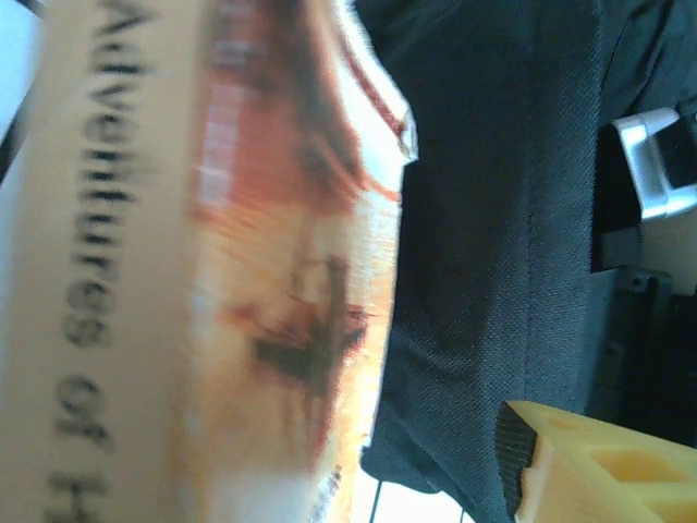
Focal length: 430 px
the spot at (659, 305) distance from lens: 14.4 centimetres
lens-to-spot at (673, 193) distance: 15.0 centimetres
range to the spot at (612, 366): 14.8 centimetres
distance from camera to the spot at (644, 380): 14.4 centimetres
Euclidean distance the spot at (644, 380) to the spot at (673, 193): 6.6 centimetres
